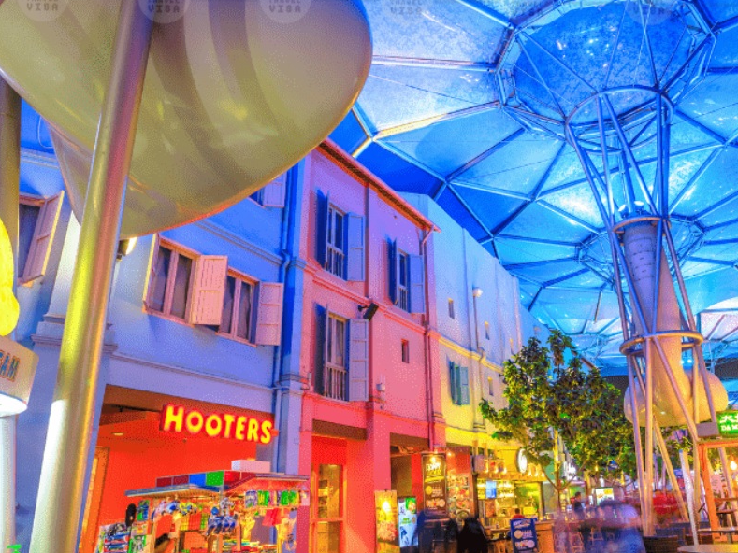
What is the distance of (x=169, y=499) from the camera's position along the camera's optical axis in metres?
6.53

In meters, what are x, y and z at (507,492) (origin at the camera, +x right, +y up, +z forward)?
(4.96, -7.73, 21.00)

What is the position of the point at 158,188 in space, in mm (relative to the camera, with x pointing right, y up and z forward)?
(-1242, 534, 3855)

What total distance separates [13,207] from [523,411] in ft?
55.2

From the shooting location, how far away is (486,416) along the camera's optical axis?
791 inches

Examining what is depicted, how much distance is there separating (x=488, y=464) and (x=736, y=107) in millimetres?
13811

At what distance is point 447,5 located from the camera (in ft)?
40.2

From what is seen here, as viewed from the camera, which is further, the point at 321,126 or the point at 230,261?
the point at 230,261

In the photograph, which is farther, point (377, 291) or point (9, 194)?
point (377, 291)

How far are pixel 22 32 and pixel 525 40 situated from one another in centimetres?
1190

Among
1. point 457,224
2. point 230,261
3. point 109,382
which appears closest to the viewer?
point 109,382

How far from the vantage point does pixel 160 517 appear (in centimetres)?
633

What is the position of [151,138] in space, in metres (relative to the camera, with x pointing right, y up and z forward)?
(-1.18, 0.77, 3.56)

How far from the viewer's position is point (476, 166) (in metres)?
19.3

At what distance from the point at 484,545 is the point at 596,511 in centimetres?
1444

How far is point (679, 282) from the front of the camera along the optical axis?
520 inches

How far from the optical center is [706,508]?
991 cm

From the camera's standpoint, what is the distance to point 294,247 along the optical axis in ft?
46.2

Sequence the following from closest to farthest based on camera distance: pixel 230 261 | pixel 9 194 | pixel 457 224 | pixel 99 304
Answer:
1. pixel 99 304
2. pixel 9 194
3. pixel 230 261
4. pixel 457 224

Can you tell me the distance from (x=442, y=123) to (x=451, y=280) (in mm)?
6582

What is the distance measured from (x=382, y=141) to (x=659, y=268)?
8.85 m

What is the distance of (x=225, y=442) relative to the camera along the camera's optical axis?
11076 mm

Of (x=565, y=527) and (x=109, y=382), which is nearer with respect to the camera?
(x=109, y=382)
